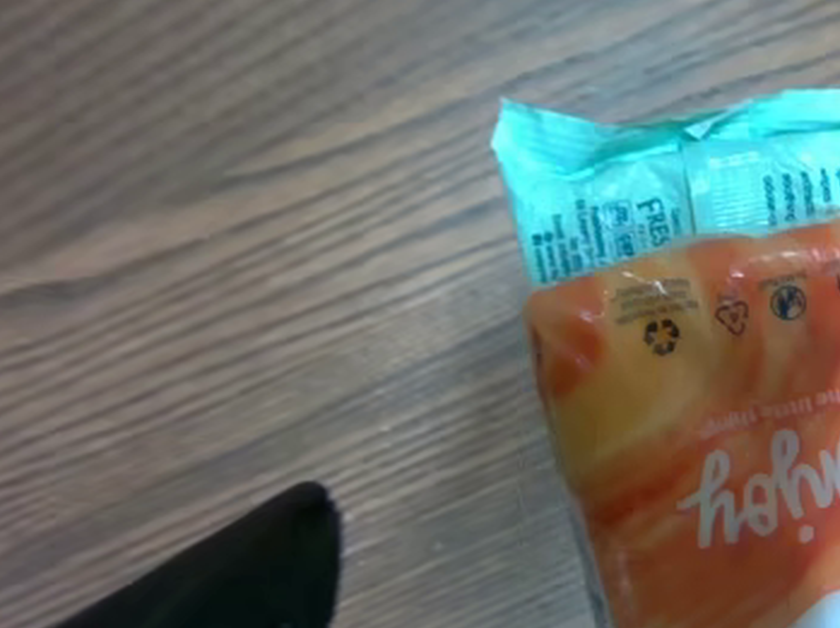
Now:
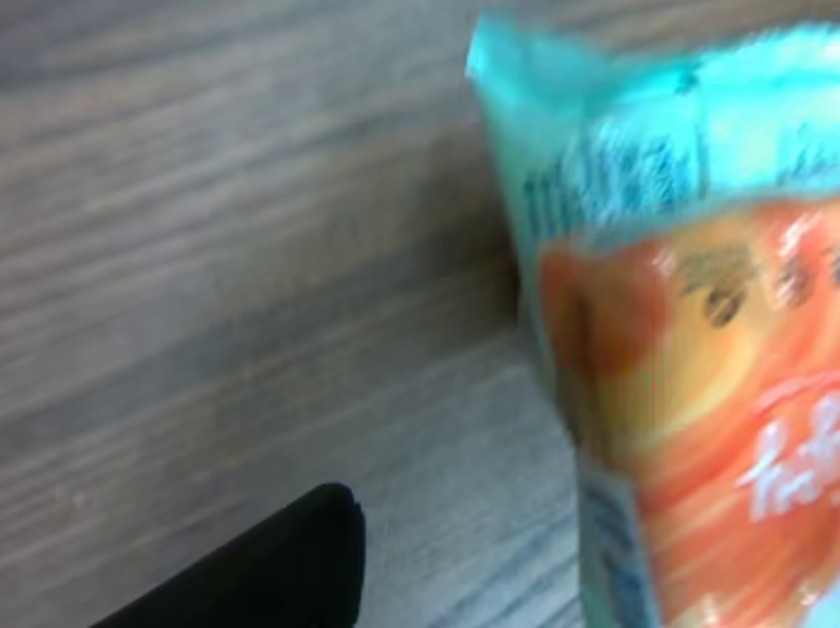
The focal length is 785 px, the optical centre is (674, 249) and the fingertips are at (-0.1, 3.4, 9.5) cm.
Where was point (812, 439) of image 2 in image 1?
[766, 472]
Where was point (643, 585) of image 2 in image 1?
[603, 604]
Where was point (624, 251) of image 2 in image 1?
[566, 284]
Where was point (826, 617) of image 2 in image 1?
out of view
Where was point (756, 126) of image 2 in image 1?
[747, 175]
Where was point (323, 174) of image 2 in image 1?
[449, 252]
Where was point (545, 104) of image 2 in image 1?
[552, 167]
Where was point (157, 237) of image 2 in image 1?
[320, 306]
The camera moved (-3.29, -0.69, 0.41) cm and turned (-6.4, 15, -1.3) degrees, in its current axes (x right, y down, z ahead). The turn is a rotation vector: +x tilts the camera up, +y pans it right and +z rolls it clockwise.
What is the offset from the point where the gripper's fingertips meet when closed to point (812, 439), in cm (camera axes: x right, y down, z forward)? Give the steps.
In image 1: (766, 472)
Lens distortion: small
Without the rotation = (766, 472) rotated by (6.4, -15, 1.3) degrees = (555, 380)
Shift in x = 555 − 812 = -257 px
Pixels from centre = 555 − 674 = -119 px
Depth = (focal length × move right − pixels from centre × move ahead) ÷ shift = (785 × (-3.29) − (-119) × 0.41) ÷ (-257) = (-2582.65 − (-48.79)) ÷ (-257) = -2533.86 ÷ (-257) = 9.9 cm
Right of the camera = (x − centre x) × depth ÷ focal length = (812 − 674) × 9.9 ÷ 785 = 1.7 cm
Down from the camera = (y − centre y) × depth ÷ focal length = (439 − 249) × 9.9 ÷ 785 = 2.4 cm
From the fingertips = (right, down, depth) − fingertips = (1.7, 2.4, 9.9) − (-0.1, 3.4, 9.5) = (1.8, -1.0, 0.4) cm
Would closing now pinch that exact spot? maybe
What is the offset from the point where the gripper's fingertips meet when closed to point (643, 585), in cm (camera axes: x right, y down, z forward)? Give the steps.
In image 1: (603, 604)
Lens distortion: small
Without the rotation = (603, 604) rotated by (6.4, -15, 1.3) degrees = (386, 516)
Shift in x = 386 − 643 = -257 px
Pixels from centre = 386 − 674 = -288 px
Depth = (focal length × move right − pixels from centre × move ahead) ÷ shift = (785 × (-3.29) − (-288) × 0.41) ÷ (-257) = (-2582.65 − (-118.08)) ÷ (-257) = -2464.57 ÷ (-257) = 9.6 cm
Right of the camera = (x − centre x) × depth ÷ focal length = (643 − 674) × 9.6 ÷ 785 = -0.4 cm
Down from the camera = (y − centre y) × depth ÷ focal length = (585 − 249) × 9.6 ÷ 785 = 4.1 cm
From the fingertips = (right, down, depth) − fingertips = (-0.4, 4.1, 9.6) − (-0.1, 3.4, 9.5) = (-0.3, 0.7, 0.1) cm
Would closing now pinch that exact spot? yes
